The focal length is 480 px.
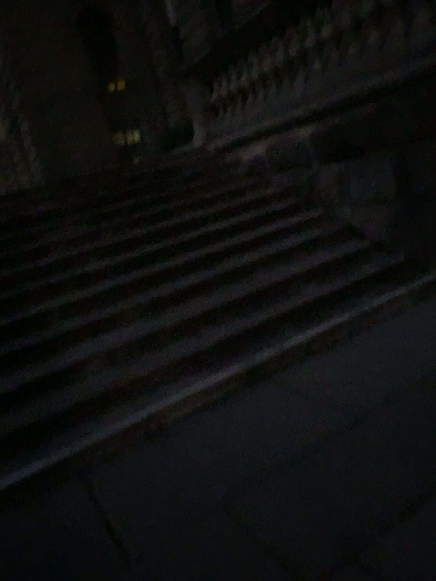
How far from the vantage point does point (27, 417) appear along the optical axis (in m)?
2.91

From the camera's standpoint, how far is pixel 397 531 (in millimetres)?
1702

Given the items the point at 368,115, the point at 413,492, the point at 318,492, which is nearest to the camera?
the point at 413,492

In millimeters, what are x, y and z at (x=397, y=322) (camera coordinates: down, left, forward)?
(279, -1321, 3516)

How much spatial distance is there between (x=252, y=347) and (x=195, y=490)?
1415 mm

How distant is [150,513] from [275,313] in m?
1.89

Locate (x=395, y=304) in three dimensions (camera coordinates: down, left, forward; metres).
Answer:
(0.15, -1.38, 3.71)

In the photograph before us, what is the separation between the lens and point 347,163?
468 centimetres

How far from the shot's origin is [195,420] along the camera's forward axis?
284 centimetres

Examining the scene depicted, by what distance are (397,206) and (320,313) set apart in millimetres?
1310

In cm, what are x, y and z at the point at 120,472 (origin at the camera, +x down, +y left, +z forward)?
(98, 51, 252)

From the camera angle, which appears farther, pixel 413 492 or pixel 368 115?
pixel 368 115

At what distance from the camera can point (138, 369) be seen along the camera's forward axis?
10.6 feet

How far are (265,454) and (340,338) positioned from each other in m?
1.38

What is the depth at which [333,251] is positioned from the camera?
4371 mm

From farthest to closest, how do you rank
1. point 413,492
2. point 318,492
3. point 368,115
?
1. point 368,115
2. point 318,492
3. point 413,492

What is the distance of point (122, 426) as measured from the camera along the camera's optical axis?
2826 mm

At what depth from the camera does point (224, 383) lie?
3145 mm

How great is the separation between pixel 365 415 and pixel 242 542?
3.14 feet

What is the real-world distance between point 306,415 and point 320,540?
2.89ft

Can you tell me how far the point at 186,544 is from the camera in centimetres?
190

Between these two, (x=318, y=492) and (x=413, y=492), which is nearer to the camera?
(x=413, y=492)
